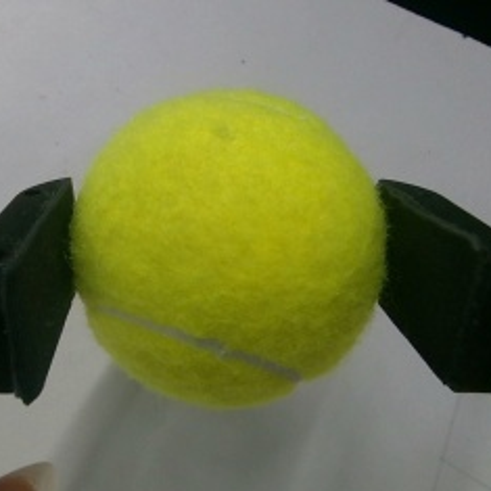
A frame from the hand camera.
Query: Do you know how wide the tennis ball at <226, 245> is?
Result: 67 millimetres.
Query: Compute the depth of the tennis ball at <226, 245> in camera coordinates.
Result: 84 millimetres.
